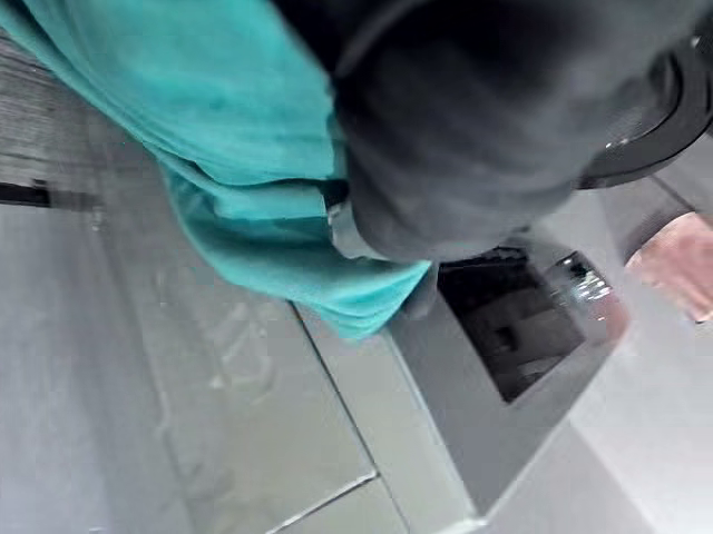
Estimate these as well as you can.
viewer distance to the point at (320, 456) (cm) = 12.6
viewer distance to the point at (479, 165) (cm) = 6.1
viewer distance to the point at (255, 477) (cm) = 14.3
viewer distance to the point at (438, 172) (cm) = 6.2
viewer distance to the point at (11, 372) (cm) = 45.8
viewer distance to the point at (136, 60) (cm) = 6.7
